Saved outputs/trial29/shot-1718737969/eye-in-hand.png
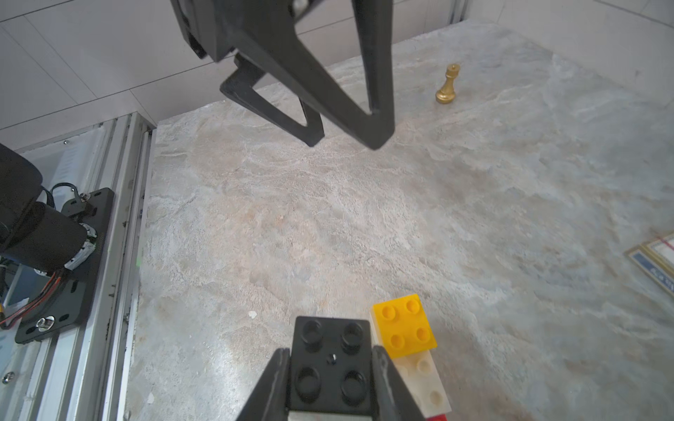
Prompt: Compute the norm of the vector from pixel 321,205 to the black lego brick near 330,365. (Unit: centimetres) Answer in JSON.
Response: {"estimate_cm": 24.0}

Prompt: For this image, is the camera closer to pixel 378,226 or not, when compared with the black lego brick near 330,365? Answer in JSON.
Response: {"estimate": false}

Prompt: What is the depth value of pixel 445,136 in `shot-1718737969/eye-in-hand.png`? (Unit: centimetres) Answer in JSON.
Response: {"estimate_cm": 34.7}

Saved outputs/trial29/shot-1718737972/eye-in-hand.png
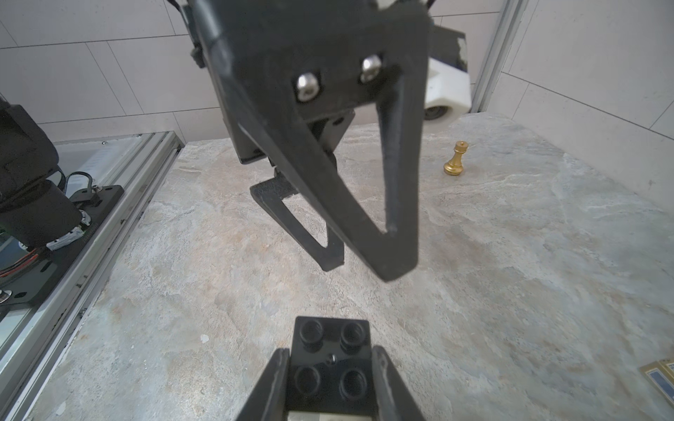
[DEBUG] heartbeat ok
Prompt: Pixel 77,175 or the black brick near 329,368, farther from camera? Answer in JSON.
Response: {"estimate": "pixel 77,175"}

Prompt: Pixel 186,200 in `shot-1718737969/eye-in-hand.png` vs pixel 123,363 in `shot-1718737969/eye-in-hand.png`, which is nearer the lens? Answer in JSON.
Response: {"estimate": "pixel 123,363 in `shot-1718737969/eye-in-hand.png`"}

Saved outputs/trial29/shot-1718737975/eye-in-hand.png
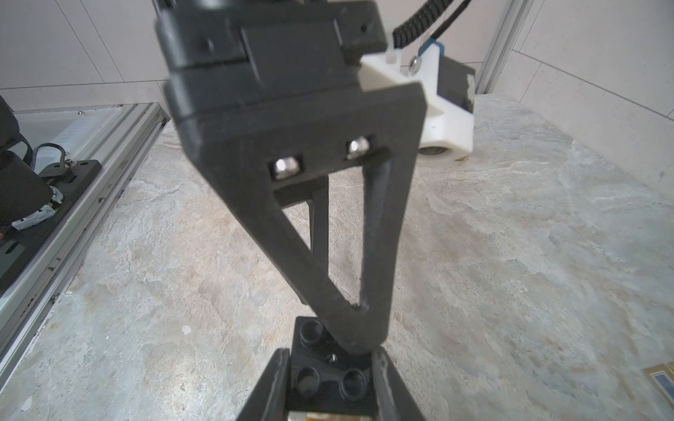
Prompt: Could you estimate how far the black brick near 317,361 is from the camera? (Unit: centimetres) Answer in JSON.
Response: {"estimate_cm": 8.4}

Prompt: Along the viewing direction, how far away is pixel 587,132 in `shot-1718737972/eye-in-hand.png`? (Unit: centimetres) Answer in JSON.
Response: {"estimate_cm": 39.3}

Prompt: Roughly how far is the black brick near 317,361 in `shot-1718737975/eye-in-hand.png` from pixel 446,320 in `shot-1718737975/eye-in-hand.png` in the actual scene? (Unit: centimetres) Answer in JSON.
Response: {"estimate_cm": 17.4}

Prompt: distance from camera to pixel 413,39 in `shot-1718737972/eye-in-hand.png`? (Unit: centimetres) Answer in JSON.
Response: {"estimate_cm": 6.3}

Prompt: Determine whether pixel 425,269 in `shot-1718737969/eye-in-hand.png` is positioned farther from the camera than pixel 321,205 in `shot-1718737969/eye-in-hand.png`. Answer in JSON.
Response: {"estimate": false}

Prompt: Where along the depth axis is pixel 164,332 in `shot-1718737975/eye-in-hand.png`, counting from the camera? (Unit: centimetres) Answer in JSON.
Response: {"estimate_cm": 21.0}

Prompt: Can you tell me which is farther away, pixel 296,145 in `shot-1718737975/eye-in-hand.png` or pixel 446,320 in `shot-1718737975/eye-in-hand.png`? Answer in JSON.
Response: {"estimate": "pixel 446,320 in `shot-1718737975/eye-in-hand.png`"}

